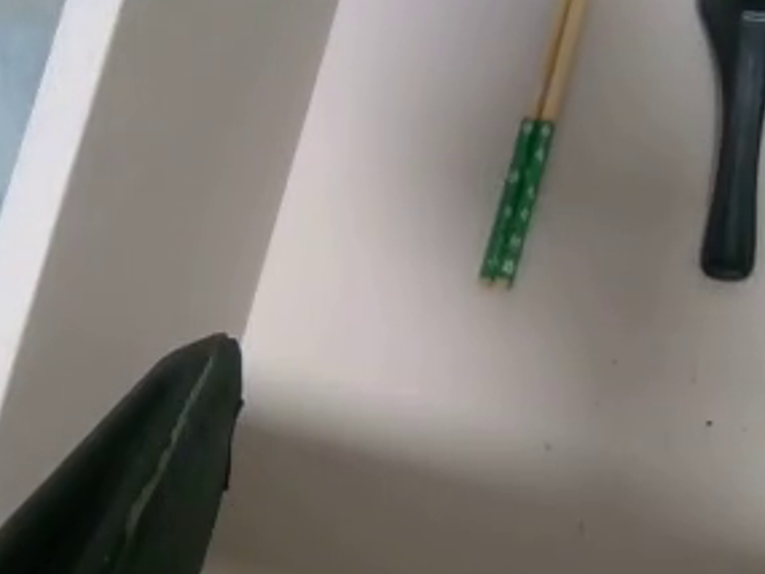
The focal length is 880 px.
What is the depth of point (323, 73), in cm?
39.9
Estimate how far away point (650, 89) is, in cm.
39.2
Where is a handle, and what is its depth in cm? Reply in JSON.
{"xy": [731, 229], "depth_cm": 37.0}
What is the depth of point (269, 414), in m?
0.391
